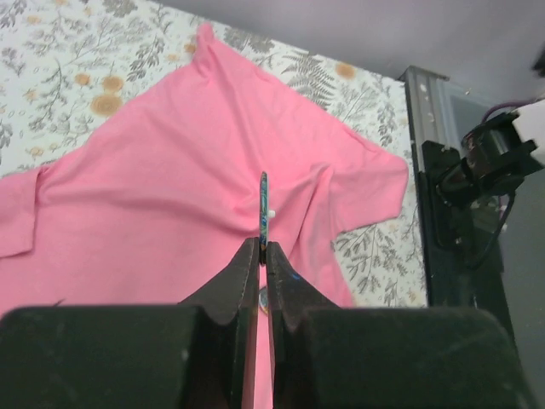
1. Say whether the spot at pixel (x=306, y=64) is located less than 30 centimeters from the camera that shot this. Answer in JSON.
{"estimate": false}
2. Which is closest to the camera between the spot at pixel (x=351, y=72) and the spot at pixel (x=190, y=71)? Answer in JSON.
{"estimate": "spot at pixel (x=190, y=71)"}
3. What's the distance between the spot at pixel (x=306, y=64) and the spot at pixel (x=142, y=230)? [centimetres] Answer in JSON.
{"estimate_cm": 41.0}
